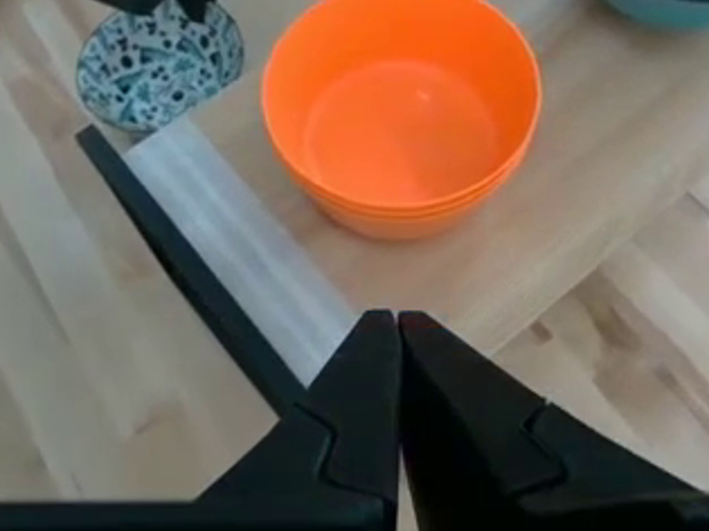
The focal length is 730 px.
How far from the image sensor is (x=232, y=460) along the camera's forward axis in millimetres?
460

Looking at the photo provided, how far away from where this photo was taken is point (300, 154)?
0.346 metres

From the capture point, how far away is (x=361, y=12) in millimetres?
340

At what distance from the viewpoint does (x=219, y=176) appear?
367mm

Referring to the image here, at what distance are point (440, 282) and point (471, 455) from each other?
0.269 m

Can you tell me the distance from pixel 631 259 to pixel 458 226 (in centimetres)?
20.7

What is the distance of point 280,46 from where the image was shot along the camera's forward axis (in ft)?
1.058

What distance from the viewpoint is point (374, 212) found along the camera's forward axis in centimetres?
29.8

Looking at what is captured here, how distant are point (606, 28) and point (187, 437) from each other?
34.5 cm

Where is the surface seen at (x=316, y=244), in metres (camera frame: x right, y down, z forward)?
(-0.018, -0.010, 0.350)

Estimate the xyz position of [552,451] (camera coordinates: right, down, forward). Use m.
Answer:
(0.018, 0.017, 0.067)

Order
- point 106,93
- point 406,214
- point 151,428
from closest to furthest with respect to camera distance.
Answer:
point 406,214
point 151,428
point 106,93

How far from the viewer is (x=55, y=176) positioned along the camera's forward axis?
544 mm

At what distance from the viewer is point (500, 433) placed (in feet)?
0.233

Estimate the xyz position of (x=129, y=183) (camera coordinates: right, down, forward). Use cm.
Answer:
(-10.3, -3.8, 33.3)

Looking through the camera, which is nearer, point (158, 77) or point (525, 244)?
point (525, 244)

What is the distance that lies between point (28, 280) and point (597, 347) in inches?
15.32

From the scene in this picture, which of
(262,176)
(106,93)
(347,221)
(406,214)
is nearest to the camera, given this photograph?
(406,214)

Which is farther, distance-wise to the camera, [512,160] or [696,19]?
[696,19]

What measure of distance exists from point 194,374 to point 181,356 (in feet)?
0.052

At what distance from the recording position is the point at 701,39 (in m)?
0.385

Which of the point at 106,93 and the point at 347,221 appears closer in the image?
the point at 347,221

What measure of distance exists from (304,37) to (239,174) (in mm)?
77
